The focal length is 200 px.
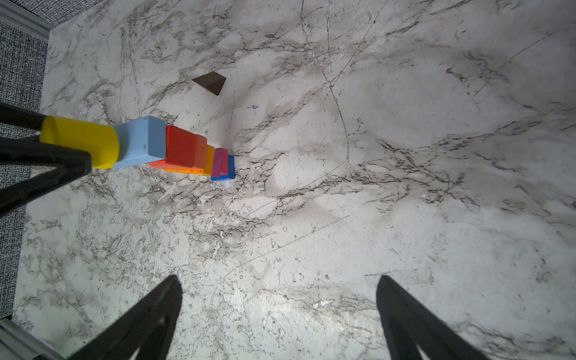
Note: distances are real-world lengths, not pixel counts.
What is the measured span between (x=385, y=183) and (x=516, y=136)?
4.15 inches

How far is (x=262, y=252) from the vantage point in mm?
248

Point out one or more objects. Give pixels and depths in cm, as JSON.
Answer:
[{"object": "dark brown block", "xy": [210, 82], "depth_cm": 28.2}, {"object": "light blue block", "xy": [143, 143], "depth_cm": 14.5}, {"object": "yellow cylinder", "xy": [82, 144], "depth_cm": 12.6}]

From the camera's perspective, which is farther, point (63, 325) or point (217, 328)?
point (63, 325)

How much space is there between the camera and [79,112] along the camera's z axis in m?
0.448

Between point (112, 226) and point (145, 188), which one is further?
point (112, 226)

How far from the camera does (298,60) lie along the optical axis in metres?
0.253

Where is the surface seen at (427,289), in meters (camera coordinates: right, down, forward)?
(0.135, 0.099, 0.183)

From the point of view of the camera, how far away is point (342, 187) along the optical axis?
0.719ft

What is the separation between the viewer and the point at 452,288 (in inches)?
6.94

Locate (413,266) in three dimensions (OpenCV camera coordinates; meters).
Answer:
(0.126, 0.082, 0.188)

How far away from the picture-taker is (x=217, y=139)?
0.291 metres

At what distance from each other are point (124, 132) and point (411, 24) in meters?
0.284

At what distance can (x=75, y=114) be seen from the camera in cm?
45.5

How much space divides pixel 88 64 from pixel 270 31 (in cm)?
45.9

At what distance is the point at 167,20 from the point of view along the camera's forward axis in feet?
1.174

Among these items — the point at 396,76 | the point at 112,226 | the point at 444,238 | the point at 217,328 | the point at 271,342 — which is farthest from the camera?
the point at 112,226

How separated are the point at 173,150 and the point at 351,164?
173mm
